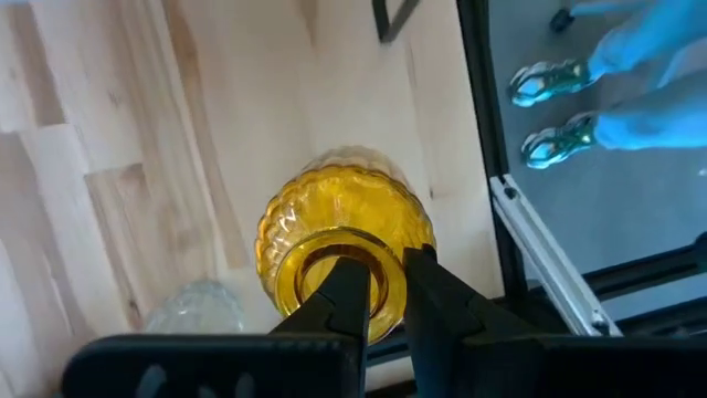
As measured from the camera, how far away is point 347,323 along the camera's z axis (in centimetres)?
6.1

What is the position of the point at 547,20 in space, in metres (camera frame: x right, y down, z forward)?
(0.609, -0.577, 1.125)

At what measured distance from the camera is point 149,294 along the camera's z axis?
283 mm

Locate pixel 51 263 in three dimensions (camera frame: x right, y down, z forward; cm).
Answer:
(-23.3, 4.7, 27.1)

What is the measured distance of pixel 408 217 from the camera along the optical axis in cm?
11.0

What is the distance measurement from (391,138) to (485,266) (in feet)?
0.464

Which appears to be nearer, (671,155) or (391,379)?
(391,379)

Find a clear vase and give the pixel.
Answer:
[194,315]

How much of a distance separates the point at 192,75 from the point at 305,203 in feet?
0.720

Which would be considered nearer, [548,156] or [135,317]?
[135,317]

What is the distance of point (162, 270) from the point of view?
0.927 feet

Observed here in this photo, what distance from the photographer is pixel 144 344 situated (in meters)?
0.034

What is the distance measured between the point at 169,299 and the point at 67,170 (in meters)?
0.123

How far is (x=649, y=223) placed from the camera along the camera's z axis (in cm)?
126.8

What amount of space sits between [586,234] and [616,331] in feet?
3.926

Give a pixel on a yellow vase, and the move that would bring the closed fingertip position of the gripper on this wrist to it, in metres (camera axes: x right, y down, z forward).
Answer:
(344, 239), offset (-0.013, -0.009, -0.010)

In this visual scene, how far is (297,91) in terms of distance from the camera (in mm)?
284

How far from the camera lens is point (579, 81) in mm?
1152
